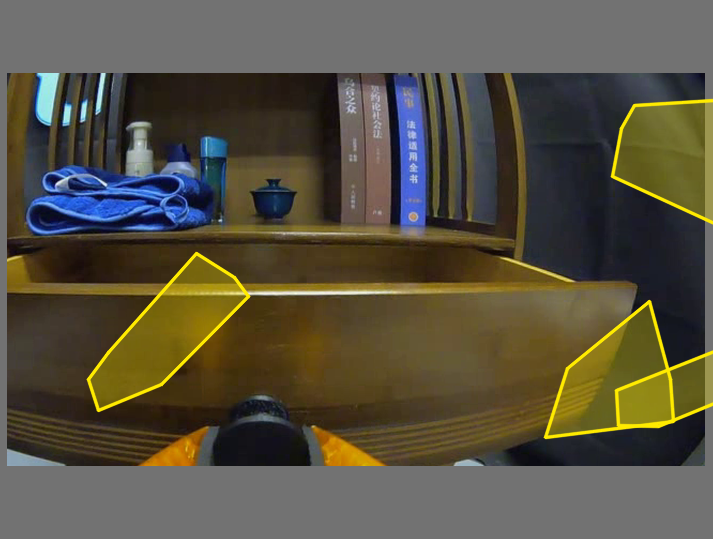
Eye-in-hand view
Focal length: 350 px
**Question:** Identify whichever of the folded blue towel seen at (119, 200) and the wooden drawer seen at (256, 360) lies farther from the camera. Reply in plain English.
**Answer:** The folded blue towel lies farther out.

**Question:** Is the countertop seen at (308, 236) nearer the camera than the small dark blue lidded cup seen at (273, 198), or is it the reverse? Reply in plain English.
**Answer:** The countertop is nearer the lens.

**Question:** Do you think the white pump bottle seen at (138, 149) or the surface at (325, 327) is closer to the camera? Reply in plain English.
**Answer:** That would be the surface at (325, 327).

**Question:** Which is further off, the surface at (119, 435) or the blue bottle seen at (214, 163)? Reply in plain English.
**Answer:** The blue bottle seen at (214, 163), by depth.

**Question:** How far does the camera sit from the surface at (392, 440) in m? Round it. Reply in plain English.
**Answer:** Roughly 0.16 meters.

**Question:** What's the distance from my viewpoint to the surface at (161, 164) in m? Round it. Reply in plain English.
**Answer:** I'd estimate 0.55 meters.

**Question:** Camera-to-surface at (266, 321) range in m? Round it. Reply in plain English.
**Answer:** The camera is 0.13 meters from the surface at (266, 321).

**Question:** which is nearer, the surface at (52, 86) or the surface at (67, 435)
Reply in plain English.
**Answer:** The surface at (67, 435) is closer to the camera.

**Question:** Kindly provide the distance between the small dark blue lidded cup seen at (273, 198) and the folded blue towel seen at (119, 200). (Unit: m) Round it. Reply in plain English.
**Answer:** Roughly 0.27 meters in a straight line.

